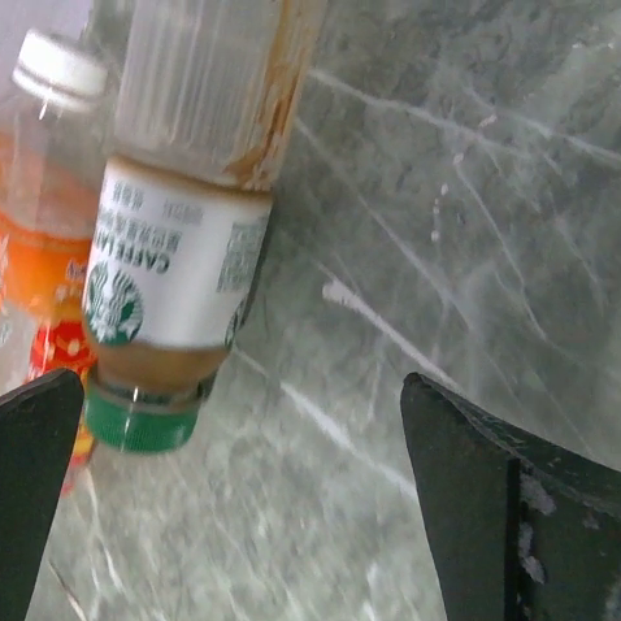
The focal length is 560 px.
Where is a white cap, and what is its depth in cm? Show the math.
Position in the image: (59, 74)
Endpoints: (49, 100), (73, 42)
Size in the image = √((73 - 49)² + (100 - 42)²) = 63 px
Real size ≈ 2.1 cm
Depth = focal length × real size / size in the image = 560 × 2.1 / 63 = 18.7 cm
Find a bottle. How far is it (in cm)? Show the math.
Position in the image: (216, 65)
Endpoints: (100, 200), (264, 233)
Size in the image = √((264 - 100)² + (233 - 200)²) = 167 px
Real size ≈ 4.9 cm
Depth = focal length × real size / size in the image = 560 × 4.9 / 167 = 16.4 cm
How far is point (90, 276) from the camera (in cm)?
17.3
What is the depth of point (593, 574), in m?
0.06
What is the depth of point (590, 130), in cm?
13.6
